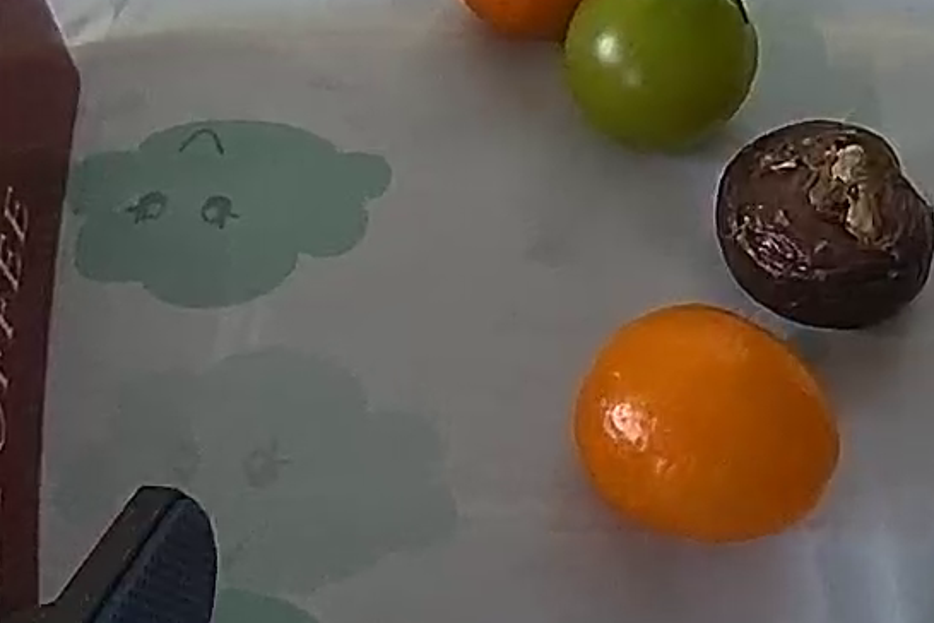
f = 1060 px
- To push the orange fruit near (702,425) off the farther of the photo's left and right edges, which side of it do I poke, left or right?
- Right
- Sorting by position in the frame with the lowest in the image listed first, which of the green tomato near (654,47) or the orange fruit near (702,425) comes first?
- The orange fruit
- Which side of the orange fruit near (702,425) do I nudge, right or left, so it ends up farther from the middle of the image?
- Left
